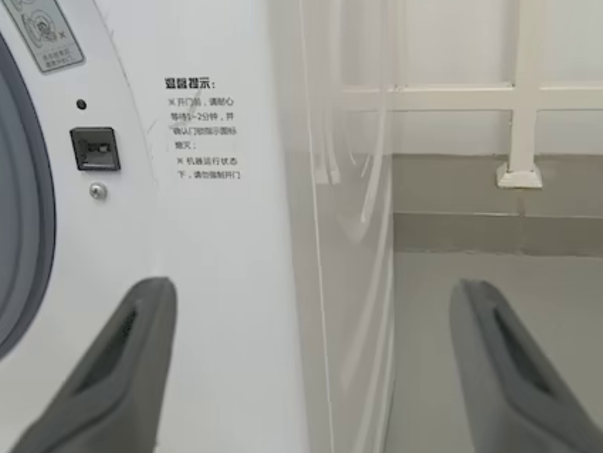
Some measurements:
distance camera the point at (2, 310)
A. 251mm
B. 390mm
B
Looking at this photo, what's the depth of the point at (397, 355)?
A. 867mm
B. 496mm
A
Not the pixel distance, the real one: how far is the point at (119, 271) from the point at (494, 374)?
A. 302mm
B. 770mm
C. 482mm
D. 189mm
A
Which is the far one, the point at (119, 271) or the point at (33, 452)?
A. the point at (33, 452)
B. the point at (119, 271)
B
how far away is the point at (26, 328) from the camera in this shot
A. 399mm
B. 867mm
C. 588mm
A
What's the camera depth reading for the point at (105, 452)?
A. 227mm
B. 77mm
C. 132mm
B
